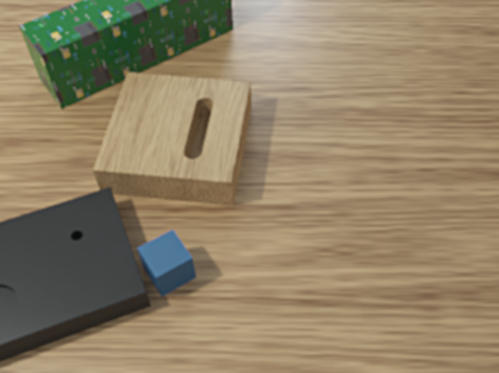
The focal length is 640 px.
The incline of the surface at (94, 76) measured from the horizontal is 90 degrees.
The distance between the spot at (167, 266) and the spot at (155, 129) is 14 centimeters.
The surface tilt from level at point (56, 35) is 0 degrees.
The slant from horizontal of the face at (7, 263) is 0 degrees.
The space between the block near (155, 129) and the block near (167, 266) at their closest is 5 centimeters.
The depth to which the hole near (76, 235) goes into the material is 1 centimeter.
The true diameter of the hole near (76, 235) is 1 centimeter.
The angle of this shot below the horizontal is 53 degrees.
